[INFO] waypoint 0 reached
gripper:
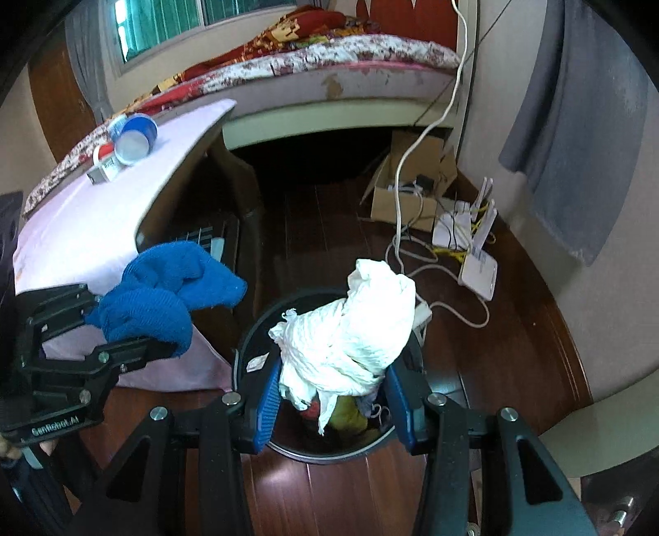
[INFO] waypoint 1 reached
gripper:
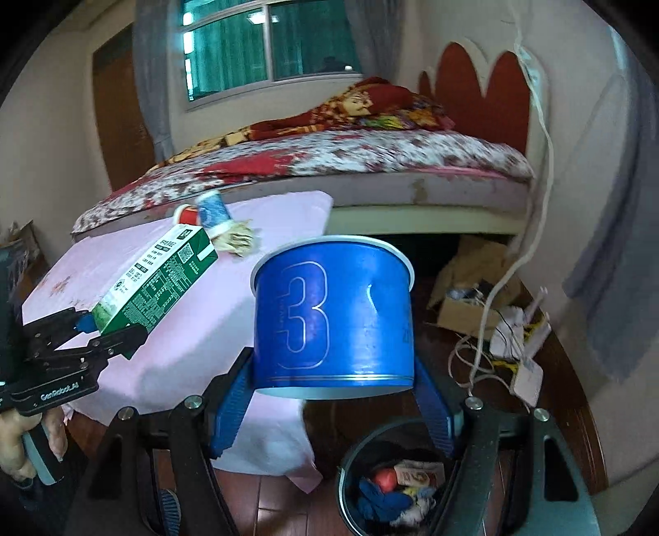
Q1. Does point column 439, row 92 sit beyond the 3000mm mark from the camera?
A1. No.

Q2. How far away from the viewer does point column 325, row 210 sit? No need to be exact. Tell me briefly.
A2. It's roughly 520mm from the lens.

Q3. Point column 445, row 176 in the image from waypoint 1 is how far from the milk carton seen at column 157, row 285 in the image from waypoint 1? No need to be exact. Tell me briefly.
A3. Around 730mm.

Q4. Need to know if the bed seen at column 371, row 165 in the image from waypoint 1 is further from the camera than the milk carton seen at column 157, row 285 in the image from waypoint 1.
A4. Yes.

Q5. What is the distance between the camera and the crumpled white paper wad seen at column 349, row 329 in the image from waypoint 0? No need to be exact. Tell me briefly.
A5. Depth: 92mm.

